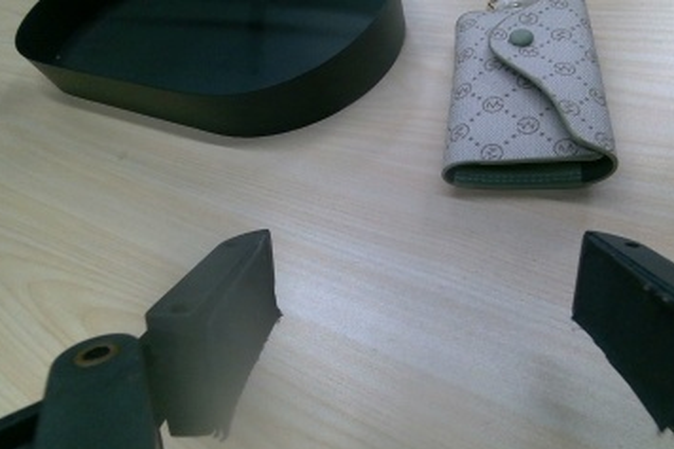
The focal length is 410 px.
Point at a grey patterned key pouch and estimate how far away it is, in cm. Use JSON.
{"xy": [529, 135], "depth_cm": 15.9}
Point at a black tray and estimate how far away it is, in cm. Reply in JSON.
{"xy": [230, 67], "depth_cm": 26.1}
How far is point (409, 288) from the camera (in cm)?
15.7
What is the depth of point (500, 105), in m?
0.169
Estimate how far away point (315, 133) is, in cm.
21.3
